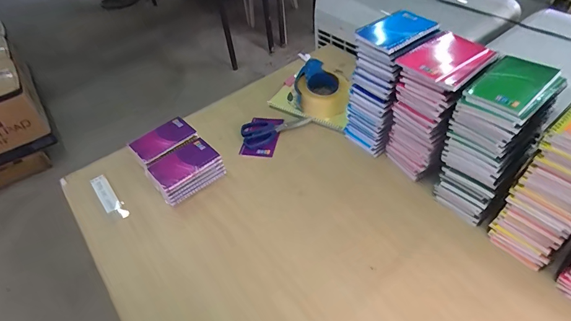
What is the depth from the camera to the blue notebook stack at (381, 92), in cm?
72.7
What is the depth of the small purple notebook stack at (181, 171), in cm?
75.0
